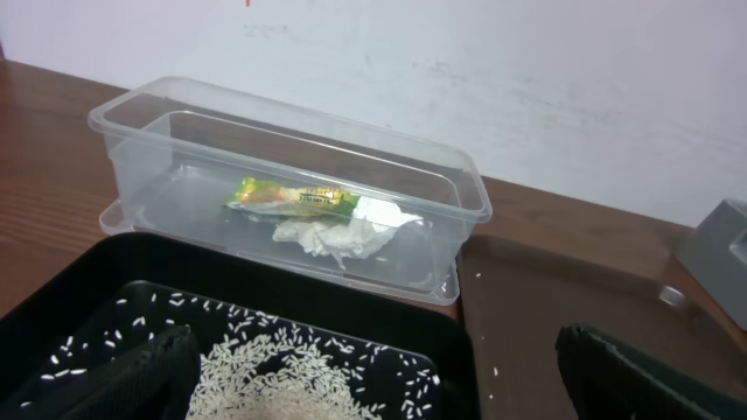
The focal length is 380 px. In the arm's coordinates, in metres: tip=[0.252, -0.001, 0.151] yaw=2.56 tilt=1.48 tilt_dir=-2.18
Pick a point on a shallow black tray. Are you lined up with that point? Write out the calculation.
Shallow black tray: at (71, 308)
Going straight down, the gripper lands: below the picture
Gap right in the picture ≈ -0.160 m
Gap up in the picture ≈ 0.109 m
Picture right, in the arm's axes = (cos(yaw), sin(yaw)) = (cos(2.56), sin(2.56)) = (-0.836, 0.549)
Picture up, in the arm's axes = (-sin(yaw), cos(yaw)) = (-0.549, -0.836)
Move = gap right × picture right + gap up × picture up = -0.160 × (-0.836, 0.549) + 0.109 × (-0.549, -0.836) = (0.074, -0.179) m
Goal = tip + move = (0.252, -0.001) + (0.074, -0.179) = (0.326, -0.180) m
Length of the move = √(0.074² + (-0.179)²) = 0.194 m
Lined up (within 0.02 m)? 0.194 ≥ 0.02, so no
